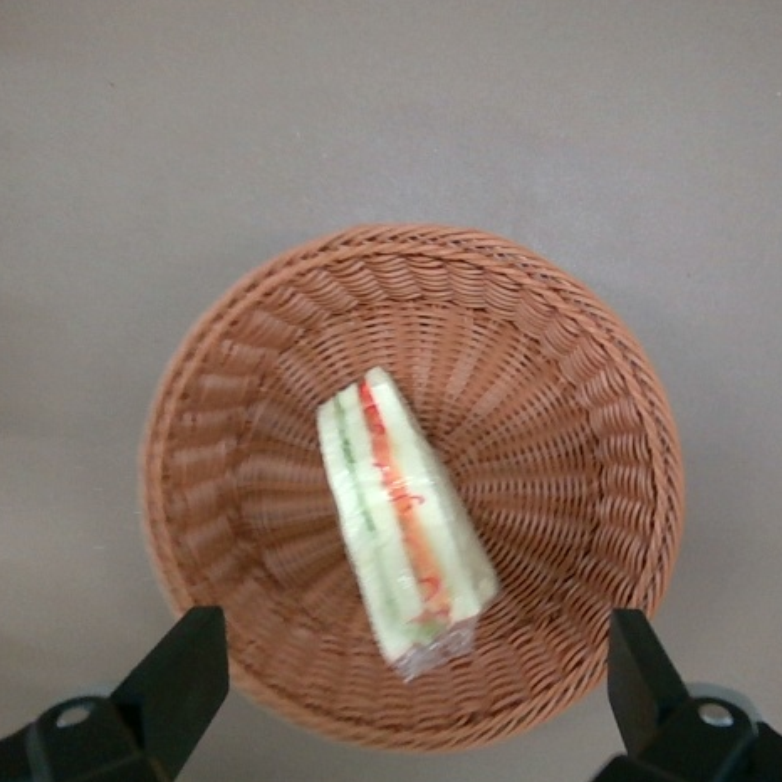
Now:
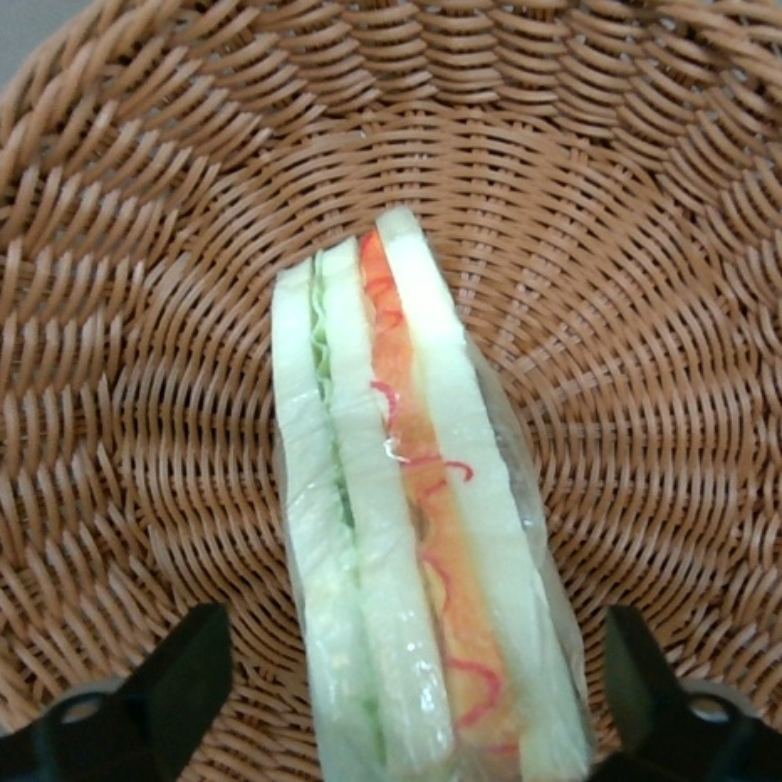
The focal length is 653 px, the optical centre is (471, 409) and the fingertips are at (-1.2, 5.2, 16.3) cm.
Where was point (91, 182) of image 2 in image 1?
[219, 375]
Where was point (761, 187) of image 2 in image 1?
[558, 331]
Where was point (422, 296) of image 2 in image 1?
[392, 416]
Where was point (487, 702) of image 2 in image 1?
[435, 592]
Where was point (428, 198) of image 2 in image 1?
[391, 354]
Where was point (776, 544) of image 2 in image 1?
[610, 512]
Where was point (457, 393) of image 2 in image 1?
[413, 464]
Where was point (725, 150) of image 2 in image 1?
[537, 315]
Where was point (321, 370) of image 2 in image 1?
[348, 459]
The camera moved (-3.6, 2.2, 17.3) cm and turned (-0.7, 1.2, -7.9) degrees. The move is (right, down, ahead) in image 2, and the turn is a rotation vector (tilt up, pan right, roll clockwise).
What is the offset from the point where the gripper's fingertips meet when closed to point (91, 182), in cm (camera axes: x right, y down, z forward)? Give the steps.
Same point in image 1: (219, 375)
Lens distortion: small
Without the rotation = (219, 375) rotated by (0.7, -1.2, 7.9) degrees = (211, 331)
Parallax in y = 331 − 182 = 149 px
Pixels from centre = 331 − 409 = -78 px
Depth = (focal length × move down − pixels from centre × move ahead) ÷ parallax = (653 × 2.2 − (-78) × 17.3) ÷ 149 = (1436.6 − (-1349.4)) ÷ 149 = 2786 ÷ 149 = 18.7 cm
Right of the camera ≈ -11.0 cm
Down from the camera ≈ -6.6 cm
Offset = (right, down, depth) − fingertips = (-11.0, -6.6, 18.7) − (-1.2, 5.2, 16.3) = (-9.8, -11.8, 2.4) cm
Would the fingertips close on that exact spot? no
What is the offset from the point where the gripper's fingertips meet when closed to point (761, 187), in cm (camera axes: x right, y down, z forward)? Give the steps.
Same point in image 1: (558, 331)
Lens distortion: small
Without the rotation = (558, 331) rotated by (0.7, -1.2, 7.9) degrees = (555, 335)
Parallax in x = 555 − 761 = -206 px
Pixels from centre = 555 − 471 = 84 px
Depth = (focal length × move right − pixels from centre × move ahead) ÷ parallax = (653 × (-3.6) − 84 × 17.3) ÷ (-206) = (-2350.8 − 1453.2) ÷ (-206) = -3804 ÷ (-206) = 18.5 cm
Right of the camera = (x − centre x) × depth ÷ focal length = (761 − 471) × 18.5 ÷ 653 = 8.2 cm
Down from the camera = (y − centre y) × depth ÷ focal length = (187 − 409) × 18.5 ÷ 653 = -6.3 cm
Offset = (right, down, depth) − fingertips = (8.2, -6.3, 18.5) − (-1.2, 5.2, 16.3) = (9.4, -11.5, 2.2) cm
Would the fingertips close on that exact spot? no
